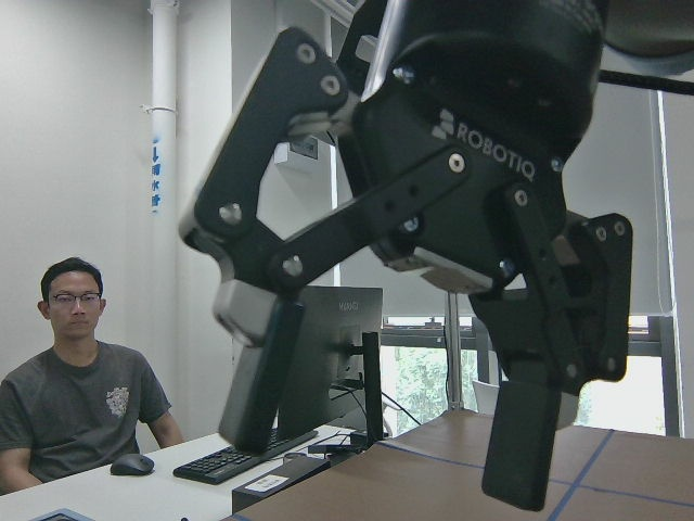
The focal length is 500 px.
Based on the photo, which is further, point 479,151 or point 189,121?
point 189,121

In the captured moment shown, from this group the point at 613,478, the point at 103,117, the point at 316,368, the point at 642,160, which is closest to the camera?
the point at 613,478

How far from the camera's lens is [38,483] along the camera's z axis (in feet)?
4.604

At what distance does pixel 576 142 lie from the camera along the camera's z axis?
172 mm

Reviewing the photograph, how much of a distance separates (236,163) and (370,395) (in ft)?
3.699

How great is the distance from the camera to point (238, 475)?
118.0 centimetres

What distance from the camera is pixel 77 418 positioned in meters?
1.511

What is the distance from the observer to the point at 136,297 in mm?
2508

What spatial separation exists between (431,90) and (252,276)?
80 mm

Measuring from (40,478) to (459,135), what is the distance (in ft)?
5.633

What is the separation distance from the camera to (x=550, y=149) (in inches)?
6.82

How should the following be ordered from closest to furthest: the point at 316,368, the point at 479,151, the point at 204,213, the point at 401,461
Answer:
the point at 204,213
the point at 479,151
the point at 401,461
the point at 316,368

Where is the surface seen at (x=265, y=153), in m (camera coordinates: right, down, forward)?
(-0.021, -0.028, 0.129)

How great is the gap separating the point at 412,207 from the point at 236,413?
0.072 metres

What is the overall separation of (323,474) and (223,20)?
7.435 feet

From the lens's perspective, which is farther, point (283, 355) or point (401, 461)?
point (401, 461)

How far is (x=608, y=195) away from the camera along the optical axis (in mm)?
2248

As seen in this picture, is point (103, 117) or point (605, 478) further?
point (103, 117)

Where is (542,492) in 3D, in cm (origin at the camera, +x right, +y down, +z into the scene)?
(6.0, 7.0, 15.4)

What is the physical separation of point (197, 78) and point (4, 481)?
6.294ft

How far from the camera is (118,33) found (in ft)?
8.358

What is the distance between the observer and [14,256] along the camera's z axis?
208.4cm

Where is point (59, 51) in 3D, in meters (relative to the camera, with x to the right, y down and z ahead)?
(-1.322, -0.969, 2.302)
